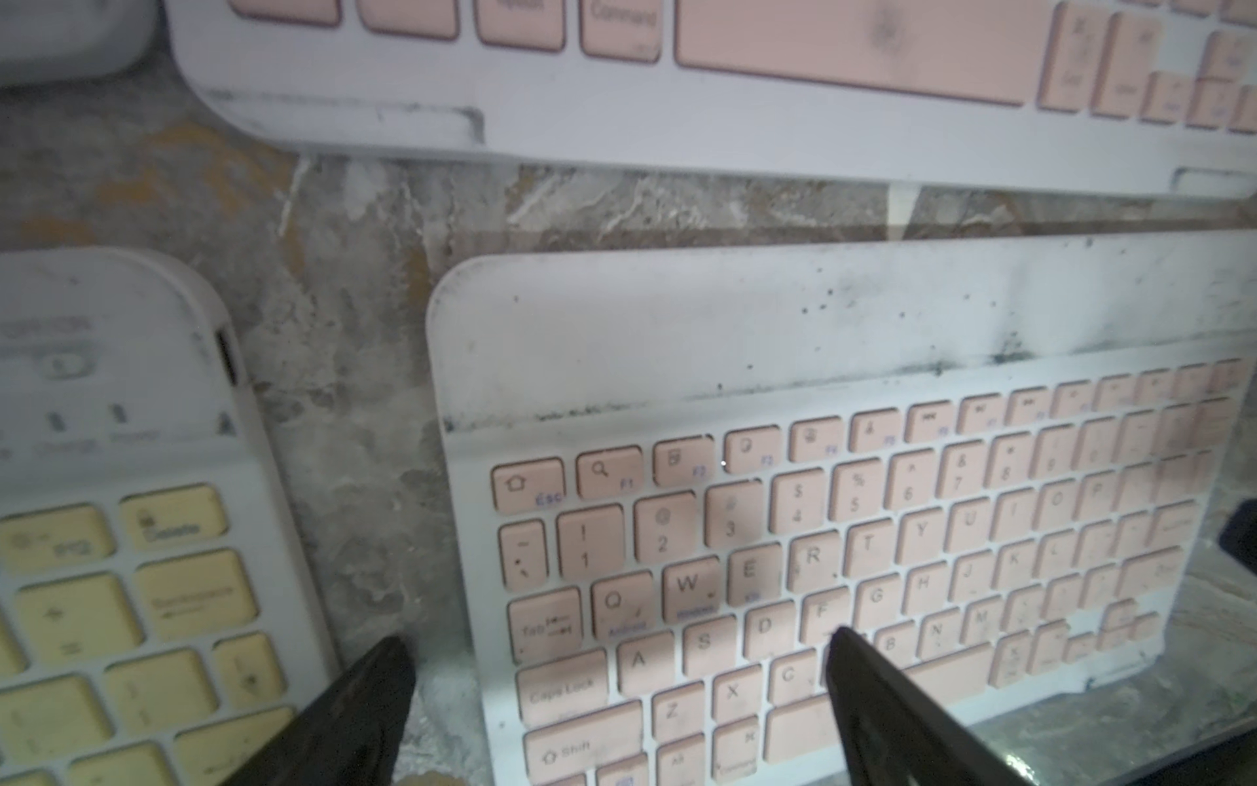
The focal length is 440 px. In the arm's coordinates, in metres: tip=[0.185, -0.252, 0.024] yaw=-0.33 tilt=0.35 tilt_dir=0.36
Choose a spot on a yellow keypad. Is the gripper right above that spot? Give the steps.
Yellow keypad: pixel (159, 689)
Going straight down, the gripper lands at: (609, 625)
Offset right in the image ≈ -0.084 m
Offset up in the image ≈ 0.006 m (measured in the arm's xy plane; from this camera angle, the point appears below the landing spot)
Image right, in the arm's axes = (cos(yaw), sin(yaw)) = (cos(-0.33), sin(-0.33)) = (0.946, -0.324)
Image up, in the arm's axes = (-sin(yaw), cos(yaw)) = (0.324, 0.946)
Move = offset right * image right + offset up * image up = -0.084 * (0.946, -0.324) + 0.006 * (0.324, 0.946) = (-0.078, 0.033) m
Target = tip + move = (0.185, -0.252) + (-0.078, 0.033) = (0.107, -0.219) m
Length of the move = sqrt((-0.078)^2 + 0.033^2) = 0.085 m
Lined up (within 0.02 m)? 0.085 >= 0.02, so no
